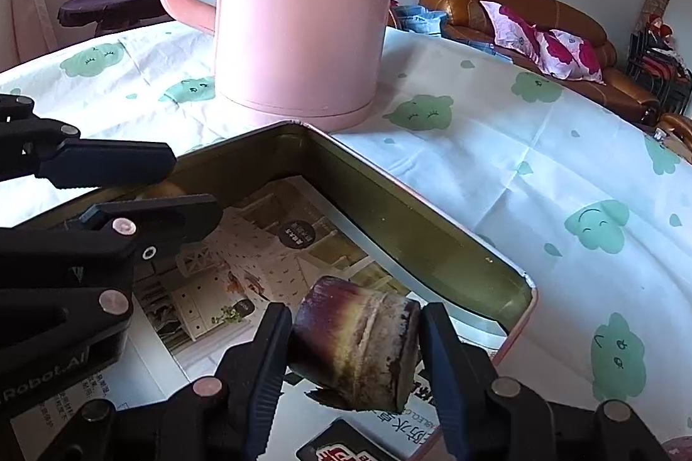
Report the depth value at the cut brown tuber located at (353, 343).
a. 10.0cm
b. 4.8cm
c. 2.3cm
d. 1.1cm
a
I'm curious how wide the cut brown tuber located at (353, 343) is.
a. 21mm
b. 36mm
b
